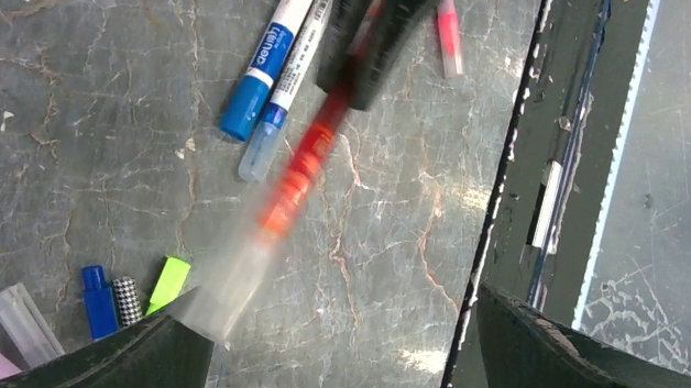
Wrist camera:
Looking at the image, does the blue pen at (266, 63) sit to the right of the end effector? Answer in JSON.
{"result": false}
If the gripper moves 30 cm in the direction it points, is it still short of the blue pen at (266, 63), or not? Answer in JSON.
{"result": false}
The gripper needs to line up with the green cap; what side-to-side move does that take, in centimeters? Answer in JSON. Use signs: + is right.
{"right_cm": -8.6}
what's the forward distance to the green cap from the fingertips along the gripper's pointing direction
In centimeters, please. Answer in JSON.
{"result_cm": 5.5}
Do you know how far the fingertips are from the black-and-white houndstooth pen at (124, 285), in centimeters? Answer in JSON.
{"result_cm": 13.4}
